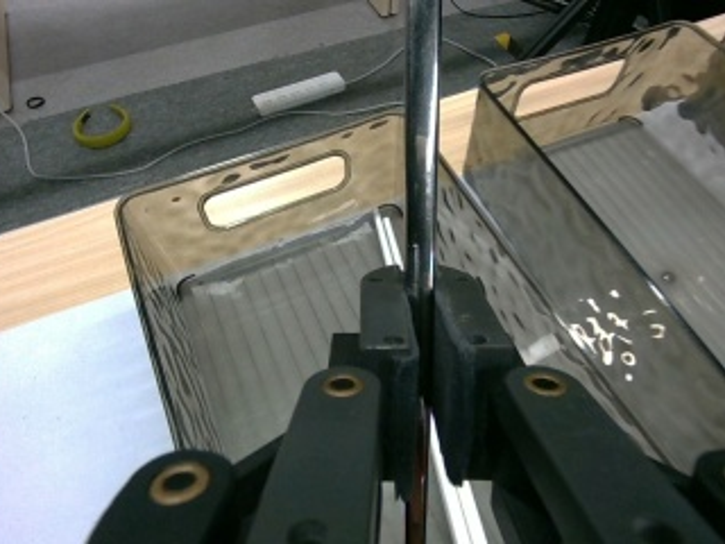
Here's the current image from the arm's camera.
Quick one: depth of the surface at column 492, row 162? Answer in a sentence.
That's 29.3 cm.
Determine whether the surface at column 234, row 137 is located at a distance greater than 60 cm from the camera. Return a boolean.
True
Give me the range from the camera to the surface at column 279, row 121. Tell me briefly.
Estimated at 134.8 cm.
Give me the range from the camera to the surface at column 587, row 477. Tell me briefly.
Somewhere near 5.2 cm.
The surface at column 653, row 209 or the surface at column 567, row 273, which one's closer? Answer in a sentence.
The surface at column 567, row 273 is closest.
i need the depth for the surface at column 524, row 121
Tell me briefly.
32.8 cm or so.
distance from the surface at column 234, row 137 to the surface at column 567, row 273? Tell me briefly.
Just about 120.4 cm.
